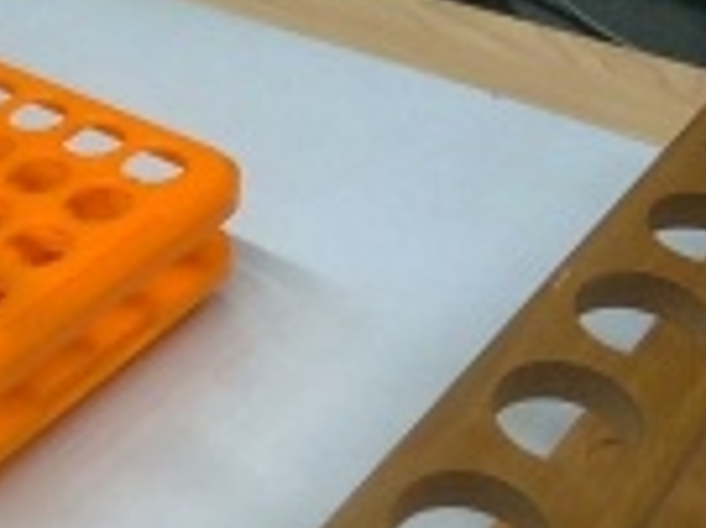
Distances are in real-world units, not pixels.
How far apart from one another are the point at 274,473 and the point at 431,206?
0.407 ft

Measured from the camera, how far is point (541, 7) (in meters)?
1.91

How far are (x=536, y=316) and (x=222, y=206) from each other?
117 millimetres

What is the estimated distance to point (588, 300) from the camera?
0.22 metres

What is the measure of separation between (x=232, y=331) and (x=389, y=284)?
0.05 m

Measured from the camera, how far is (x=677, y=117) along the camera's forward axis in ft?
1.53

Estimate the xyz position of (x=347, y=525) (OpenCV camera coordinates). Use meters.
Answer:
(-0.001, 0.038, 0.167)

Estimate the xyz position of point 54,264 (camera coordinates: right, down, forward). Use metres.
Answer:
(-0.072, 0.000, 0.268)

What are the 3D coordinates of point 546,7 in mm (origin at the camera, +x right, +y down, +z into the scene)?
(292, -404, 1909)

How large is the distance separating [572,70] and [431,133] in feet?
0.35

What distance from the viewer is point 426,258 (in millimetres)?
356

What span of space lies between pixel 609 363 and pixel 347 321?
14.1 cm

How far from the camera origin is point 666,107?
1.552 feet

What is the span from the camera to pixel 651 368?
19.7 cm

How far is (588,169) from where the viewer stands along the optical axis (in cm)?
39.8

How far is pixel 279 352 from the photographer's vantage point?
32.0 cm

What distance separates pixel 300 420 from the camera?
299 mm

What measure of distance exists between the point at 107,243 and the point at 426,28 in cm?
27.8
